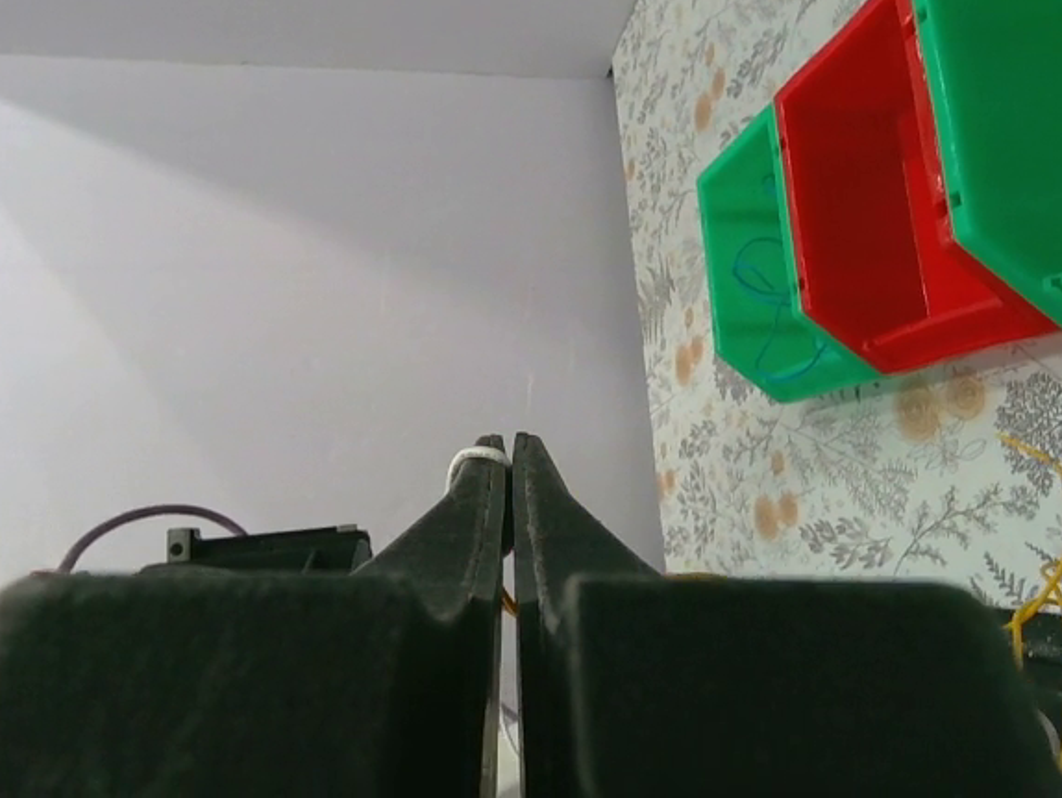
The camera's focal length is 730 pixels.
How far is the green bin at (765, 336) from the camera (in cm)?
52.6
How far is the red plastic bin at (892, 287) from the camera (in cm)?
40.3
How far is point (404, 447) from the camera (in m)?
0.897
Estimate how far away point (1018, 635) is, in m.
0.371
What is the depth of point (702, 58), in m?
0.723
